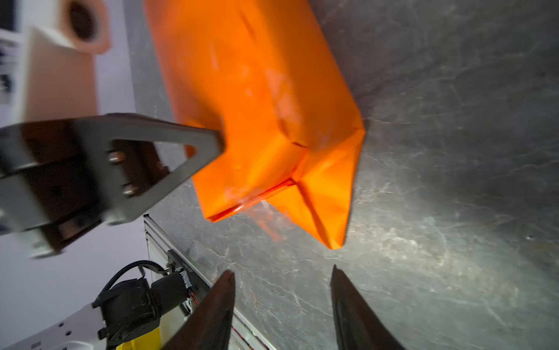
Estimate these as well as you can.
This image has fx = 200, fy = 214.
Operator: Checking: how far is the point at 429,161 from the point at 64,76? (in centimetres)
Robot: It's about 23.8 centimeters.
Operator: Estimate the true distance between the point at 263,291 and the point at 404,71. (in centimetres)
Robot: Around 27.2 centimeters.
Operator: How far is the point at 429,161 from me, looking through this camera? (in centimetres)
Robot: That's 12.6 centimeters.
Operator: How far back from the lens is the point at 64,76? (in centimetres)
Robot: Estimated at 12.4 centimeters.
